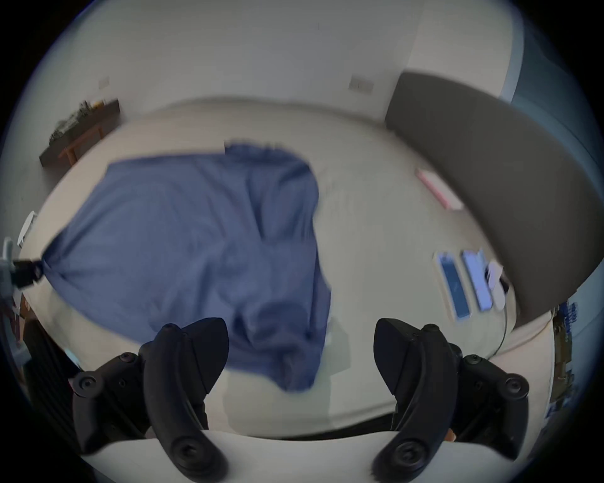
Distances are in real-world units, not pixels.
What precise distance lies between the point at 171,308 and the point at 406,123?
1.334 m

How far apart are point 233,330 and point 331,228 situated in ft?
0.733

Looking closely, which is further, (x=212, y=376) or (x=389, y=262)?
(x=389, y=262)

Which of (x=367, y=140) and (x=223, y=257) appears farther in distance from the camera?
(x=367, y=140)

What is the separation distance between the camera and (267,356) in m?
0.175

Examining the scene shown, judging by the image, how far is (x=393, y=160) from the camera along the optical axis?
1.892ft

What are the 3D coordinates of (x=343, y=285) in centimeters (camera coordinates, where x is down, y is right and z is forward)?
(6.2, 5.9, 24.8)

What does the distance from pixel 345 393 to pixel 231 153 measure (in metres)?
0.520

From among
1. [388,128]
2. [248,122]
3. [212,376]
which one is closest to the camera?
[212,376]

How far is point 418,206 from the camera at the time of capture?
0.415m

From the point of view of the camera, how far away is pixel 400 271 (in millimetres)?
277

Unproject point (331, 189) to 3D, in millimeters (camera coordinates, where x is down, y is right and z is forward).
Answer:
(-115, 64, 382)

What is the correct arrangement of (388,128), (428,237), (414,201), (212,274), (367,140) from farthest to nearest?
(388,128), (367,140), (414,201), (428,237), (212,274)

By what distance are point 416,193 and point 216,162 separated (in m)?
0.572

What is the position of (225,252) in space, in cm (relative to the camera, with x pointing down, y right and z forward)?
(1.6, -11.4, 25.1)

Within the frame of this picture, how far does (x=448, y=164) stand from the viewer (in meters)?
0.580

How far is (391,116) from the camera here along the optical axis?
96.5cm

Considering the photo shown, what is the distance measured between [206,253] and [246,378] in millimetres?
181

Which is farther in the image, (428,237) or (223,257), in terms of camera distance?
(428,237)

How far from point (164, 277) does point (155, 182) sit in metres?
0.280

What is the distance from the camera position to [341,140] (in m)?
0.592

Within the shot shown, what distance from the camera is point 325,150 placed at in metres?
0.509

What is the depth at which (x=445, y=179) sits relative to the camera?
0.612 m
